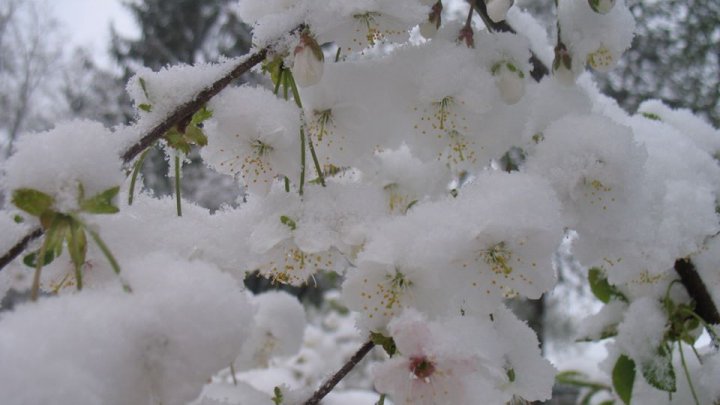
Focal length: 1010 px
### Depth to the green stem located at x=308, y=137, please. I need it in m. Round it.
I'd say 0.30 m.

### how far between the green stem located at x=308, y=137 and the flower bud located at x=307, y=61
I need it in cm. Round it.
Roughly 3 cm.

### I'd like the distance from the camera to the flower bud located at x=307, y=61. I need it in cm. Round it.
Its depth is about 28 cm.

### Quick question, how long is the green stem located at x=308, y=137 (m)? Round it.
My estimate is 0.04 m.

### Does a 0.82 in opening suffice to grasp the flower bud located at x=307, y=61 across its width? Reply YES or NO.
YES

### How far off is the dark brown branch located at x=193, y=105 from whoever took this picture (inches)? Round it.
Roughly 11 in from the viewpoint.

